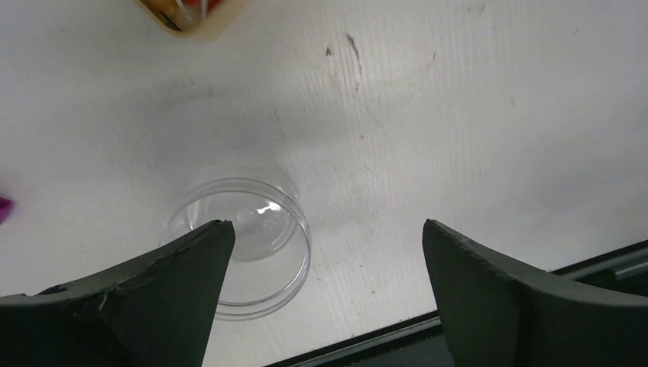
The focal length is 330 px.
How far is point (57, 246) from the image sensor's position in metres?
0.220

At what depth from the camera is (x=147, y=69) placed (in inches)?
7.65

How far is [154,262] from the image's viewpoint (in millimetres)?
93

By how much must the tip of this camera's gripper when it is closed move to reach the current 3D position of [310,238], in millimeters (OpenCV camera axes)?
(-12, 21, 101)

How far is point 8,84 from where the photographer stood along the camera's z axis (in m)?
0.185

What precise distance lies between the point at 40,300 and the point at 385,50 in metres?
0.208

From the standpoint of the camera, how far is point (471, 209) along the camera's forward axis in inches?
10.45

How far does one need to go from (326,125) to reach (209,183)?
0.088m

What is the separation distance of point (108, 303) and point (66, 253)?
20.6cm

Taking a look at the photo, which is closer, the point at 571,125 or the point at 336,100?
the point at 336,100

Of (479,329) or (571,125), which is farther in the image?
(571,125)

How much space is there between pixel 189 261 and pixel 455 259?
3.42 inches

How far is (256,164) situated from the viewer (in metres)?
0.224

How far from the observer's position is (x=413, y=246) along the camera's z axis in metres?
0.268

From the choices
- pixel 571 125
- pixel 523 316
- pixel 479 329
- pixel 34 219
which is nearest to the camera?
pixel 523 316

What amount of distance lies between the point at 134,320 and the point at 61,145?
7.08 inches

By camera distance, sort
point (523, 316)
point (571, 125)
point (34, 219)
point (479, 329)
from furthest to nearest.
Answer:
1. point (571, 125)
2. point (34, 219)
3. point (479, 329)
4. point (523, 316)

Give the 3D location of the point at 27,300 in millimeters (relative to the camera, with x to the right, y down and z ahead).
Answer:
(-56, 21, 61)

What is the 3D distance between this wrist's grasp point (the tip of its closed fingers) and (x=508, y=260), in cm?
7.6

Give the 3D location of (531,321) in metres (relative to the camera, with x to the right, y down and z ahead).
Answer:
(0.042, 0.028, 0.069)

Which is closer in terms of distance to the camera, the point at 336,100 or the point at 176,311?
the point at 176,311

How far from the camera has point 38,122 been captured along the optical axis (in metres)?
0.194

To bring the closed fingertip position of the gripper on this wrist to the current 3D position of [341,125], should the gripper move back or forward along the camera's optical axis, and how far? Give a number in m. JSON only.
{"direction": "forward", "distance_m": 0.076}

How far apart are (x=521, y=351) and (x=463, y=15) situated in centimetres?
21.0

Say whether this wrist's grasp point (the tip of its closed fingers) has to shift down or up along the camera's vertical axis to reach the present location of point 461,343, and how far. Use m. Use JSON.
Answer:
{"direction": "down", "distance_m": 0.032}

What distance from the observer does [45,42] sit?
0.594 ft

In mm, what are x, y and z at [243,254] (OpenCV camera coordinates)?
(-63, 50, 245)
